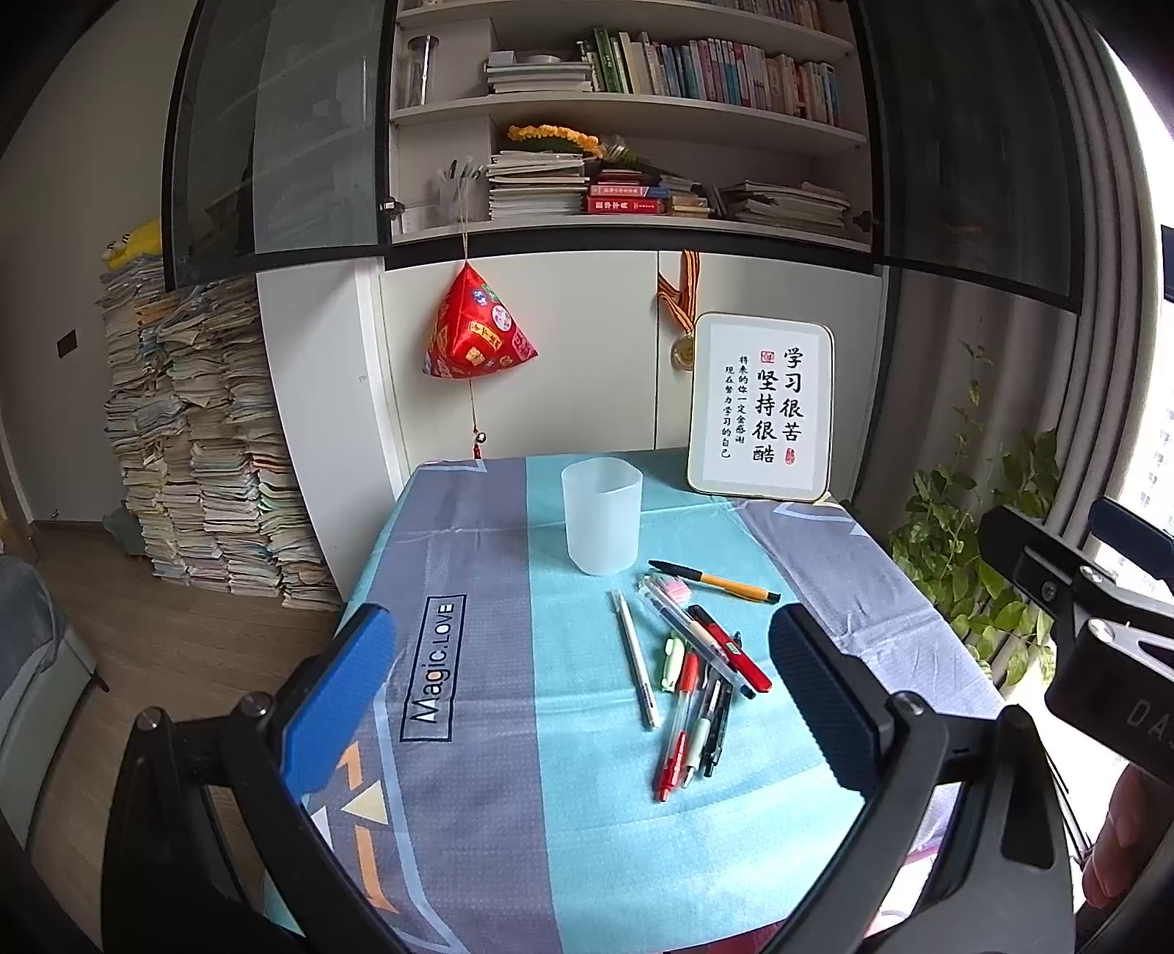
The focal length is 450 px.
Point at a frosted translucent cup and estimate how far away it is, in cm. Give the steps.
Pixel: (605, 538)
Edge pixels: (600, 458), (609, 573)
Span in pixels = √((609 - 600)² + (573 - 458)²) = 115 px
Physical span ≈ 11.6 cm
Distance from the camera = focal length × physical span / span in pixels = 450 × 11.6 / 115 = 45.4 cm
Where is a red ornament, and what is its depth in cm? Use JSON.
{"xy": [475, 339], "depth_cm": 66.1}
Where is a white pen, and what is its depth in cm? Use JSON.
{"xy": [621, 604], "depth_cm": 39.4}
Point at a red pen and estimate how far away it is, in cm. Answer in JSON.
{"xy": [674, 756], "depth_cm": 25.2}
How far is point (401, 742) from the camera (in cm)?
26.4
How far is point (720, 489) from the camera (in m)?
0.567
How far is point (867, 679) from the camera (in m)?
0.071
